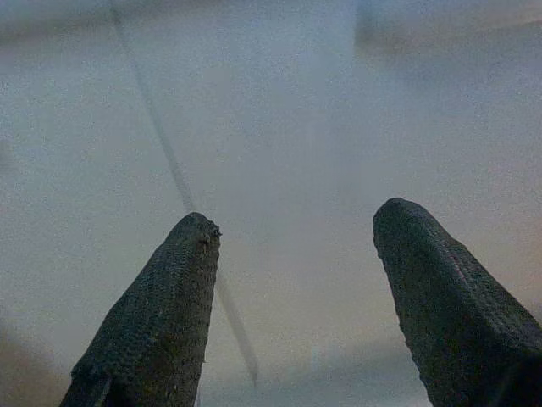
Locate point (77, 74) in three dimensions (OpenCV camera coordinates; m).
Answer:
(-0.159, -0.106, 0.273)

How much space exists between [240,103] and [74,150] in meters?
0.16

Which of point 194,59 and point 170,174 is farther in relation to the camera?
point 170,174

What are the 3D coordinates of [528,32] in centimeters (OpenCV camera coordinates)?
(22.0, -14.9, 29.1)

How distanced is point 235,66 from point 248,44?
21 millimetres

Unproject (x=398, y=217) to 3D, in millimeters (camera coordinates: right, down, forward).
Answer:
(33, 3, 90)

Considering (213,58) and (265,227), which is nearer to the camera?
(213,58)

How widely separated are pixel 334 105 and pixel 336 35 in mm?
63

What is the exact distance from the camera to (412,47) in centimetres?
28.5

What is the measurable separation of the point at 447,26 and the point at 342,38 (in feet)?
0.28

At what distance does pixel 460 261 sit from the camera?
0.226 feet

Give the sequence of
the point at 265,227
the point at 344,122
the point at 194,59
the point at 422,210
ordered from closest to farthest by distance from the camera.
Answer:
the point at 422,210 → the point at 194,59 → the point at 344,122 → the point at 265,227

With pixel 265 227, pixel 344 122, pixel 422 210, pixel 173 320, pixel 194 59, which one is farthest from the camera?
pixel 265 227

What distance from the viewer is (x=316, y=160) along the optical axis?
0.36 metres

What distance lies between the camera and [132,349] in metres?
0.06

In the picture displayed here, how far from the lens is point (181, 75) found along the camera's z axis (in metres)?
0.28

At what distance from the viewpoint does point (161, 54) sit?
10.71 inches

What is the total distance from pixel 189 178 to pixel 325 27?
0.19 meters

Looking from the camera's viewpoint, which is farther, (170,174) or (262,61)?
(170,174)

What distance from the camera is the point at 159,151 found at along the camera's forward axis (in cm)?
33.2

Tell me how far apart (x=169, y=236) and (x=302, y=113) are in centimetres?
25.6

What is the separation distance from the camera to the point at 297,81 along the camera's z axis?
0.980ft

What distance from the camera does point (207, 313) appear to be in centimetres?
8.8
